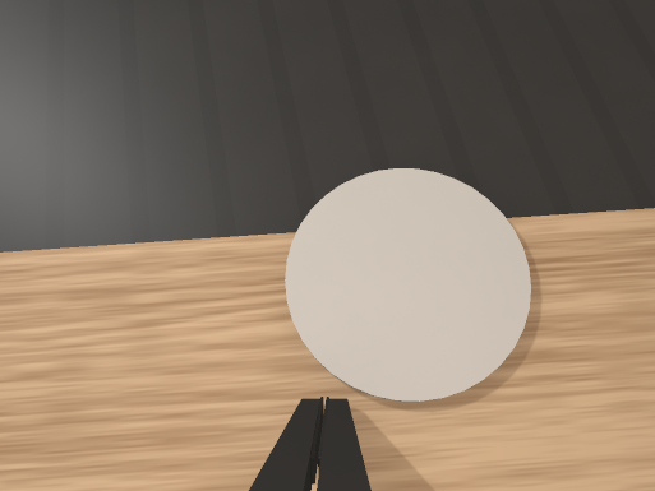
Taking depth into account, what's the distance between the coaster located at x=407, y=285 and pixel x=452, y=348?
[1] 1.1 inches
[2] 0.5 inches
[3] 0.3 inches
1
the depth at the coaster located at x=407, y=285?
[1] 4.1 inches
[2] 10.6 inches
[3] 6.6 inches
3
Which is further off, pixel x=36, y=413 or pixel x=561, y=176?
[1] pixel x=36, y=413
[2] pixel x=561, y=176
2
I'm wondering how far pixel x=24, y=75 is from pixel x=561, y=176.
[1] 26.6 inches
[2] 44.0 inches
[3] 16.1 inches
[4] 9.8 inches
4
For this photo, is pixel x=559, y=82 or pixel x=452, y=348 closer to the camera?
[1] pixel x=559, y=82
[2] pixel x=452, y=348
2
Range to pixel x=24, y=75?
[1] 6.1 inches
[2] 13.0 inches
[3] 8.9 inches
3
